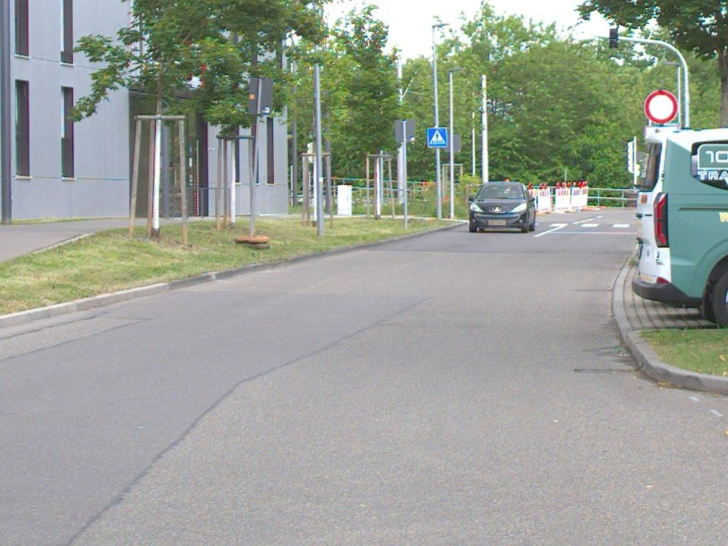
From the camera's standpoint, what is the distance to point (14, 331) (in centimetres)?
2434

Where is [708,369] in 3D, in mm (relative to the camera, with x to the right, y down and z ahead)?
(2572, 717, 19149)

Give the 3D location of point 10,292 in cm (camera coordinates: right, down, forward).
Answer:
(-392, 21, 2835)

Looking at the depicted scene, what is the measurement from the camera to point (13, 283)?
2954 cm

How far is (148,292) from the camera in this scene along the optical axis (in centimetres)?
3072

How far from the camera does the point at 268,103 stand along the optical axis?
51.0 metres

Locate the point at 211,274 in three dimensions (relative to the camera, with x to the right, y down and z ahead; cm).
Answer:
(-206, 3, 3458)

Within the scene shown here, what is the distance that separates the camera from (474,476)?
12751 millimetres

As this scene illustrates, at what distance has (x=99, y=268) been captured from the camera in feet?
109

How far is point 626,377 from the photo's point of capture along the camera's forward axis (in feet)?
65.5

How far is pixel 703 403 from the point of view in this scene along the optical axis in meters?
17.1

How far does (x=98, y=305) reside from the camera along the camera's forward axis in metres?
27.6
